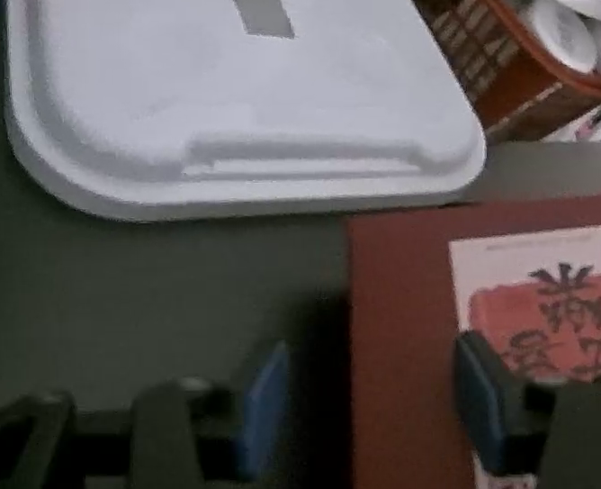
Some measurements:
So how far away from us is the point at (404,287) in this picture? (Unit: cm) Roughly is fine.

About 19cm from the camera.

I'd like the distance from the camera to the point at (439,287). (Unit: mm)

186mm or so.

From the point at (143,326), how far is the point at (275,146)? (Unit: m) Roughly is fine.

About 0.08m apart.

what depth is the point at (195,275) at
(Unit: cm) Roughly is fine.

Somewhere near 21cm.

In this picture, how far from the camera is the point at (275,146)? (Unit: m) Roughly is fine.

0.23m, roughly.

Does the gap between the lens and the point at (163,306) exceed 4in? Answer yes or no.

Yes.

